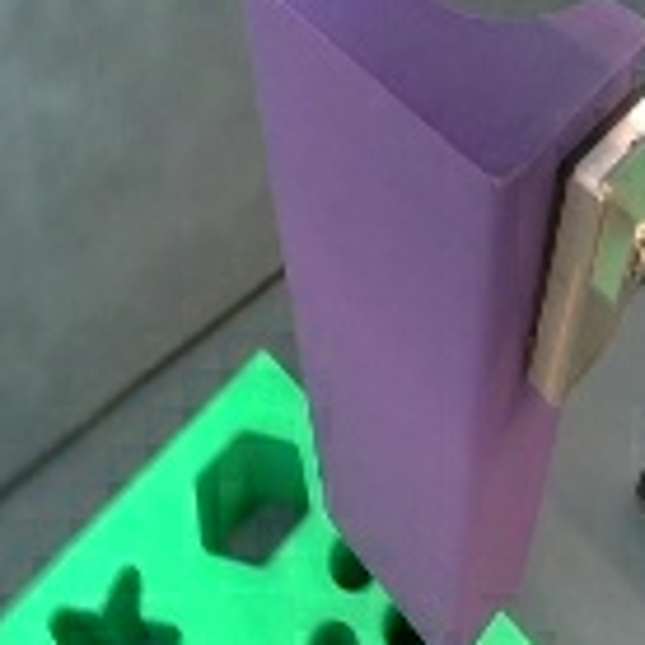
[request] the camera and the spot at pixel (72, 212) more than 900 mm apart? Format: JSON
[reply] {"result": false}
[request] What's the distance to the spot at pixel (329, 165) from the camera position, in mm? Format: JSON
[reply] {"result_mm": 128}
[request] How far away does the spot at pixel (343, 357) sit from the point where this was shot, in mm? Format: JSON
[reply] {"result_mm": 162}
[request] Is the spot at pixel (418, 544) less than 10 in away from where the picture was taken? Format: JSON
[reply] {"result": true}
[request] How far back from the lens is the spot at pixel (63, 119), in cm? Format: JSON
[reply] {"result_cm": 39.9}
